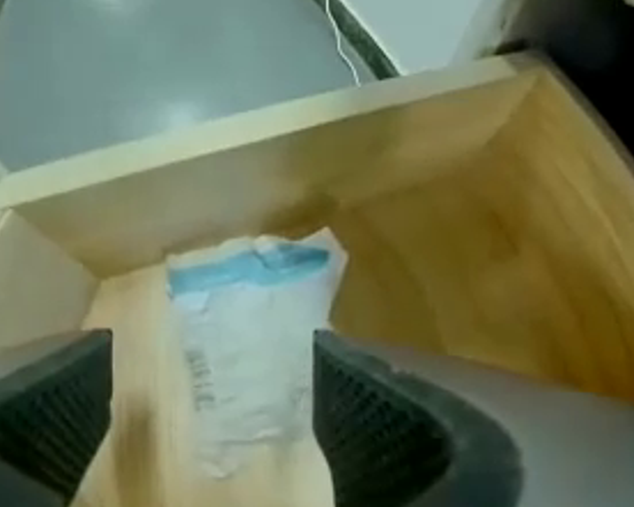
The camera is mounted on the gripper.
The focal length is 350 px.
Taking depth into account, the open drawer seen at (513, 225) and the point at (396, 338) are 11.4 centimeters apart.
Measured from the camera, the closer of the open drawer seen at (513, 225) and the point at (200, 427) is the point at (200, 427).
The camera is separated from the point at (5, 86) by 74.9 centimeters.
